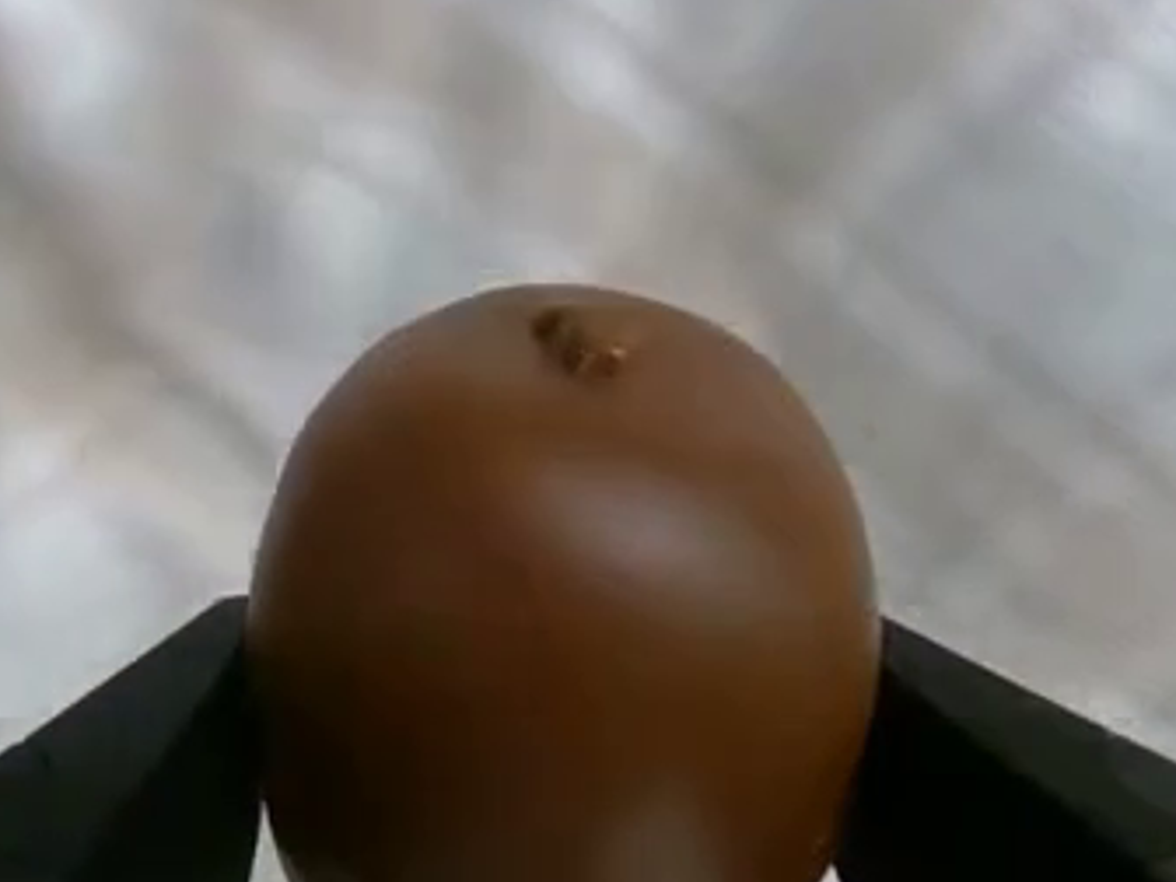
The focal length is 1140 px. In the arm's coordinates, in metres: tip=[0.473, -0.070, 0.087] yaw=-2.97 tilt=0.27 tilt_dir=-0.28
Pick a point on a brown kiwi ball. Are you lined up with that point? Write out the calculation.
Brown kiwi ball: pixel (561, 621)
Spot straight below the gripper: (546, 644)
Error right in the picture: about 0.006 m
Error up in the picture: about 0.016 m
Picture right, in the arm's axes = (cos(yaw), sin(yaw)) = (cos(-2.97), sin(-2.97)) = (-0.985, -0.171)
Picture up, in the arm's axes = (-sin(yaw), cos(yaw)) = (0.171, -0.985)
Move = error right * picture right + error up * picture up = 0.006 * (-0.985, -0.171) + 0.016 * (0.171, -0.985) = (-0.003, -0.017) m
Goal = tip + move = (0.473, -0.070) + (-0.003, -0.017) = (0.470, -0.087) m
Distance to move = sqrt((-0.003)^2 + (-0.017)^2) = 0.017 m
Lined up (within 0.02 m)? 0.017 < 0.02, so yes
